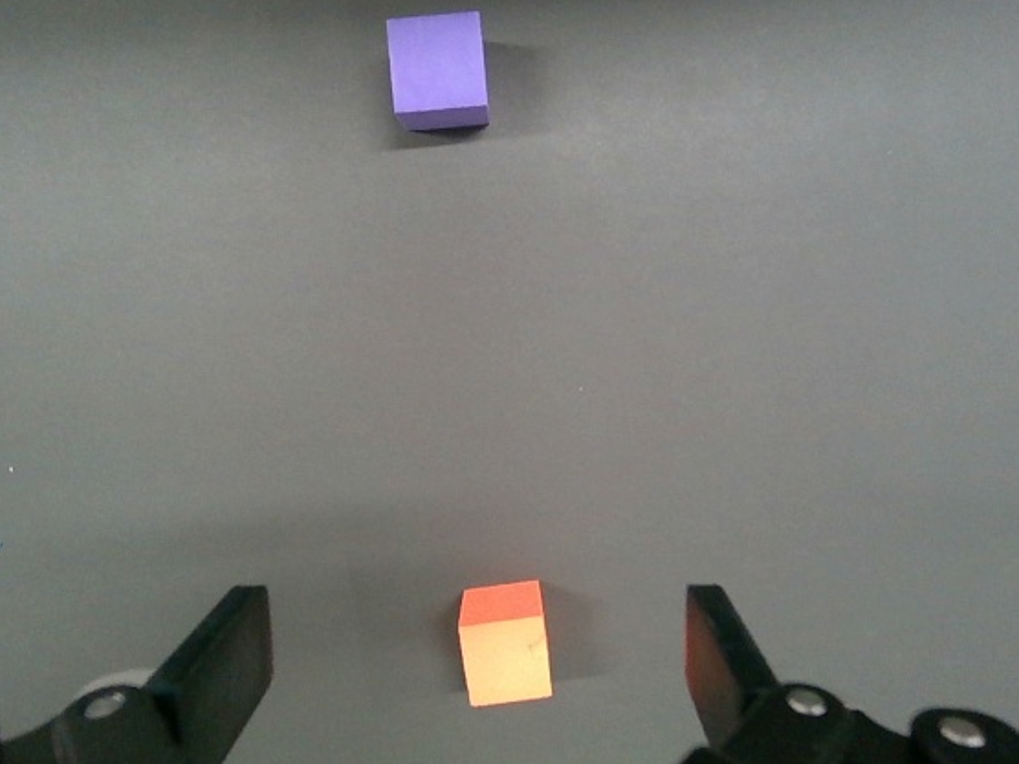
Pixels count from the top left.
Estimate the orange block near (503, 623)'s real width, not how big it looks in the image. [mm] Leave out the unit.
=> 61
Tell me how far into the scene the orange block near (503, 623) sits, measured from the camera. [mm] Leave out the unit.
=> 509
